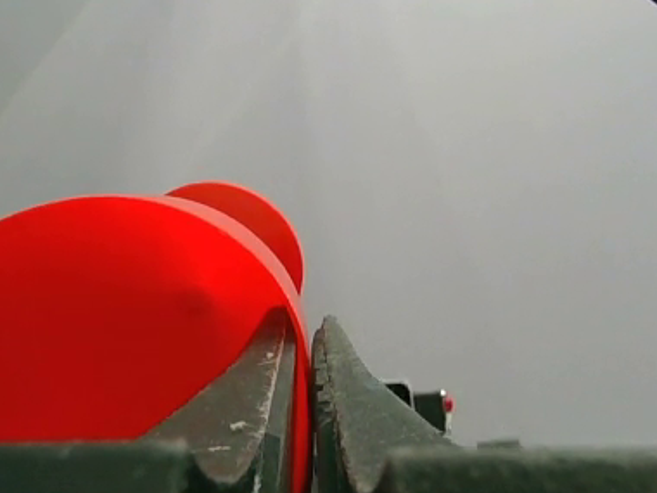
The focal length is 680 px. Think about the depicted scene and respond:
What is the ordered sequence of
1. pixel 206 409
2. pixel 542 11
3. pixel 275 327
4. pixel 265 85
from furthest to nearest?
pixel 265 85, pixel 542 11, pixel 275 327, pixel 206 409

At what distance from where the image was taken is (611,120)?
691 millimetres

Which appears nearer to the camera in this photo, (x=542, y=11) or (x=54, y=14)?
(x=542, y=11)

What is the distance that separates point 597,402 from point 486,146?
0.292 m

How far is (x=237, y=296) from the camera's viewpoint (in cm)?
14.9

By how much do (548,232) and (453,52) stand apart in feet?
0.701

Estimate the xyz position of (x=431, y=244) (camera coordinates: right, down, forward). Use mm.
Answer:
(110, -2, 731)

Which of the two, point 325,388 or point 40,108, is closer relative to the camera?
point 325,388

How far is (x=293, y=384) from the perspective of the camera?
0.373 feet

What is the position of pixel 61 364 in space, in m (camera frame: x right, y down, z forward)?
(-0.058, 0.025, 0.145)

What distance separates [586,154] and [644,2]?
16.0cm

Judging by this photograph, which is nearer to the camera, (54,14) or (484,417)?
(484,417)

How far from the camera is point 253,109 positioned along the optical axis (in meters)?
0.765

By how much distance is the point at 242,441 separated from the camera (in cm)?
7.9

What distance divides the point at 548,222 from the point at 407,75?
216mm

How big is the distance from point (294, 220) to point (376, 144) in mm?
123

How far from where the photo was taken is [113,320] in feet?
0.473

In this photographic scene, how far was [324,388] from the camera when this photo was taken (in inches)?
4.05

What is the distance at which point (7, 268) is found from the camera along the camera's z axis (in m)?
0.140

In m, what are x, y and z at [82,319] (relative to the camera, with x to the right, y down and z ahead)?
(-0.053, 0.016, 0.143)

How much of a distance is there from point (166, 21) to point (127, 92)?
0.315ft

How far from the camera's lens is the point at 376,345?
0.747 metres

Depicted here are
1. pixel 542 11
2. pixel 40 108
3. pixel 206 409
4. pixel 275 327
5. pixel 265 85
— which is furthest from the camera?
pixel 40 108
